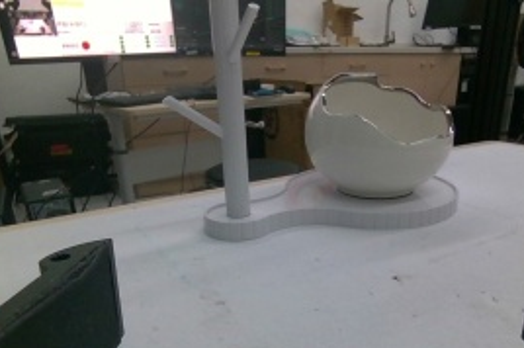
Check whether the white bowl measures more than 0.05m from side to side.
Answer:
yes
